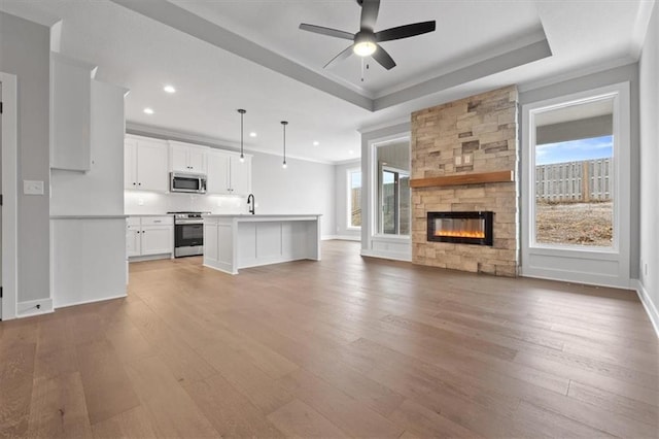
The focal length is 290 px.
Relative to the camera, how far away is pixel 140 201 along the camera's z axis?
648 centimetres

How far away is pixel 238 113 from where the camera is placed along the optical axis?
18.5ft

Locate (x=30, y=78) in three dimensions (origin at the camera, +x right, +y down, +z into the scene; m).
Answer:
(-2.69, -1.27, 2.61)

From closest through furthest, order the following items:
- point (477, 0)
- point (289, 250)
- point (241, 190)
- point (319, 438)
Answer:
point (319, 438), point (477, 0), point (289, 250), point (241, 190)

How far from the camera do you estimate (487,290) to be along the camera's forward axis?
3521 millimetres

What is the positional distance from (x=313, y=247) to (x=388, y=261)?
154cm

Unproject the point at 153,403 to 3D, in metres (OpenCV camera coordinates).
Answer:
(-0.84, 0.88, 1.38)

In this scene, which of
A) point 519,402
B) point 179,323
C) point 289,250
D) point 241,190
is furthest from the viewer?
point 241,190

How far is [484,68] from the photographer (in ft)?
13.4

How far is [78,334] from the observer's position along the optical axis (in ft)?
7.25

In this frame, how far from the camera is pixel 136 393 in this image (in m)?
1.46

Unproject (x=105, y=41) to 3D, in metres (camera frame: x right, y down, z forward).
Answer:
(-2.50, -1.98, 3.23)

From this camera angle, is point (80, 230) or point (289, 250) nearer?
point (80, 230)

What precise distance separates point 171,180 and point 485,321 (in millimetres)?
6540

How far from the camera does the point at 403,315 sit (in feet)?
8.52

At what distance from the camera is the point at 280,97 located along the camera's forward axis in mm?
4781

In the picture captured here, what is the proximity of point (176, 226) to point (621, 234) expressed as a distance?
7515mm

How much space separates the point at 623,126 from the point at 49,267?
21.2 ft

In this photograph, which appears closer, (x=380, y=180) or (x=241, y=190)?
(x=380, y=180)

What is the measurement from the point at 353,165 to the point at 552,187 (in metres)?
6.73

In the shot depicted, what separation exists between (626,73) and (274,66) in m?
4.45

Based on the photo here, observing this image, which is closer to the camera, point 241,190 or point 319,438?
point 319,438

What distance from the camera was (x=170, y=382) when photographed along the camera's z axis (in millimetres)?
1553
